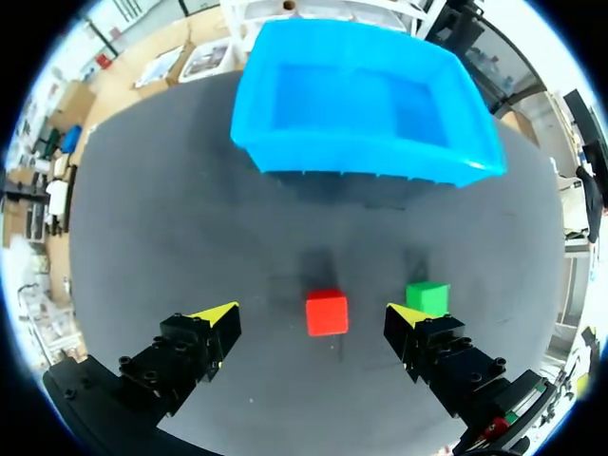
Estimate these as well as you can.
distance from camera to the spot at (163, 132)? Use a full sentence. In camera coordinates, the spot at (163, 132) has a depth of 0.168 m.
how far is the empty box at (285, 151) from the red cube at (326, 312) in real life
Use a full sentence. In the real scene, the red cube at (326, 312) and the empty box at (285, 151) are separated by 0.118 m, point to point.
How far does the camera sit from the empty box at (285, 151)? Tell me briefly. The depth of the empty box at (285, 151) is 0.130 m.
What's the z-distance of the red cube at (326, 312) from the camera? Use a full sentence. Seen from the camera, the red cube at (326, 312) lies at a depth of 0.139 m.
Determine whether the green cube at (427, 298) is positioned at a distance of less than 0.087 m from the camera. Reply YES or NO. NO
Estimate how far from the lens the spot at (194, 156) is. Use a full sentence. The distance between the lens and the spot at (194, 156) is 0.168 m.
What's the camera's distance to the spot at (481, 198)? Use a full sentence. Seen from the camera, the spot at (481, 198) lies at a depth of 0.185 m.
